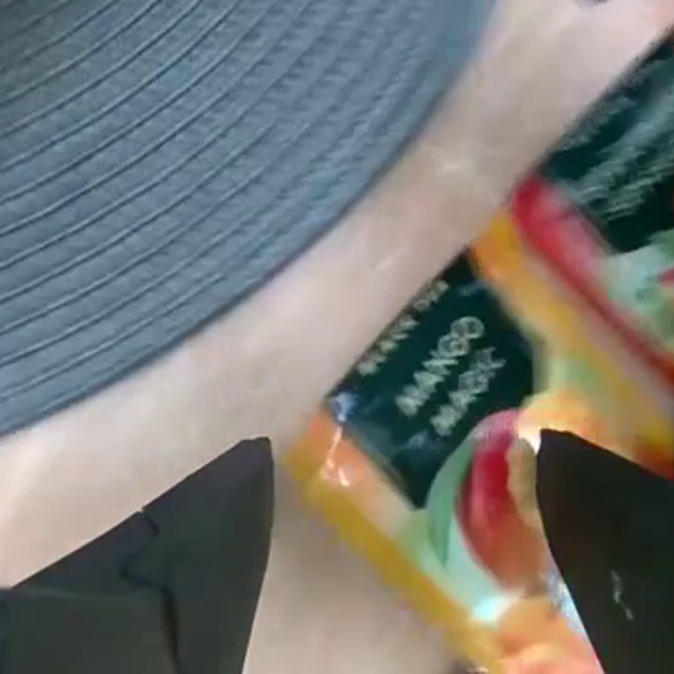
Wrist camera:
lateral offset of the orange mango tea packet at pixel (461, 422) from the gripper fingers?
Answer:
1.1 centimeters right.
